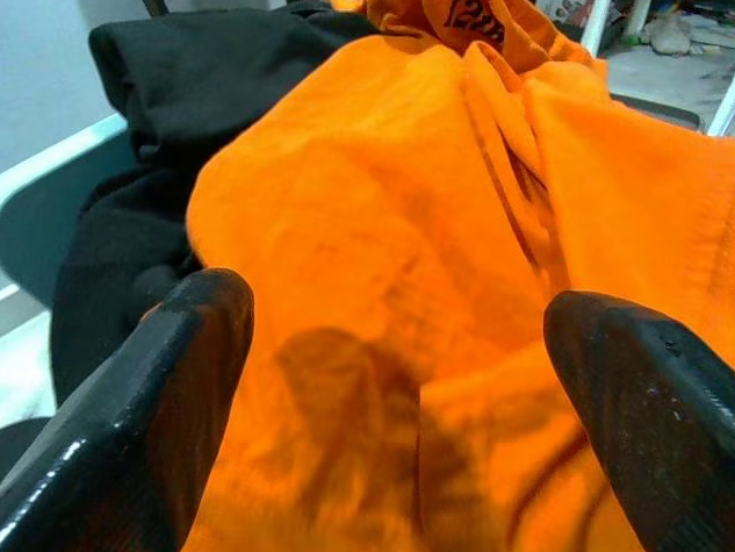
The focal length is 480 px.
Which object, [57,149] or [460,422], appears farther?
[57,149]

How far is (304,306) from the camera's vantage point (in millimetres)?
129

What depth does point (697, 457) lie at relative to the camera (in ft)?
0.20

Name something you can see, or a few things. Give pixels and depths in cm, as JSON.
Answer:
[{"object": "orange cloth", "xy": [391, 263], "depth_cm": 13.9}]

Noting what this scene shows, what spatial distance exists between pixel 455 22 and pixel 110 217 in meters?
0.21

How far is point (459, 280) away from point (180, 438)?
9.7cm

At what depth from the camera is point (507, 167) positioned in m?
0.17

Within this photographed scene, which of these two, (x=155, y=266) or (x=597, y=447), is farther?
(x=155, y=266)

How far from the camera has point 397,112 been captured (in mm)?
178

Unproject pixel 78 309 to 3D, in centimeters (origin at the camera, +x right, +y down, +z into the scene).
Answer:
(-11.2, 1.3, 18.2)

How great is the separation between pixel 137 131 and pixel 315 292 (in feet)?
0.49

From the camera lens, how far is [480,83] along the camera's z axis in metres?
0.19

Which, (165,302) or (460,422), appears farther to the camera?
(460,422)

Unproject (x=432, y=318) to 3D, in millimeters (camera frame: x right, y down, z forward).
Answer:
(19, 13, 136)

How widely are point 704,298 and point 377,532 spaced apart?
0.11m

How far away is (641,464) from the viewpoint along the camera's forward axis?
7.1cm

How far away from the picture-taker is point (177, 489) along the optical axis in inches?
2.61

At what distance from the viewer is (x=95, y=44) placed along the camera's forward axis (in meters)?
0.24
